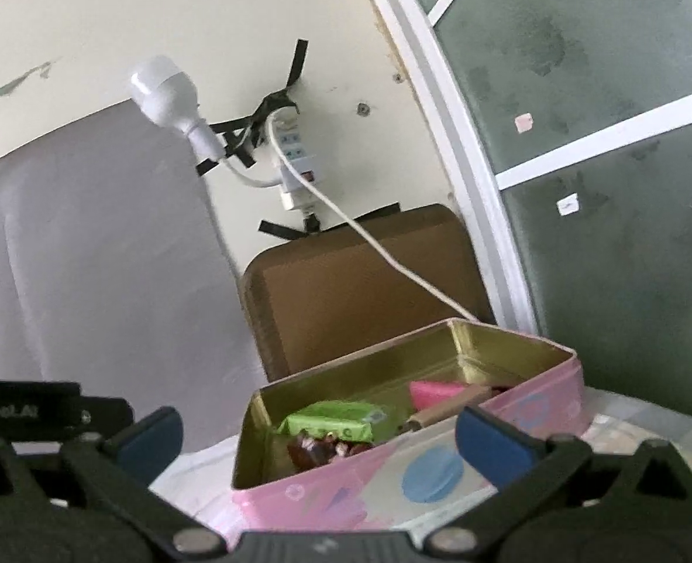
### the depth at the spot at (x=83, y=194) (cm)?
59.1 cm

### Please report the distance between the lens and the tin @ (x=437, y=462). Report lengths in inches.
11.6 in

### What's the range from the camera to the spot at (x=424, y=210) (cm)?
67.1 cm

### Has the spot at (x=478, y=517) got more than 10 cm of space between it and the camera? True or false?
false

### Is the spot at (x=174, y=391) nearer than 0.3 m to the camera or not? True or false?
false

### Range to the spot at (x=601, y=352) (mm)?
479 mm

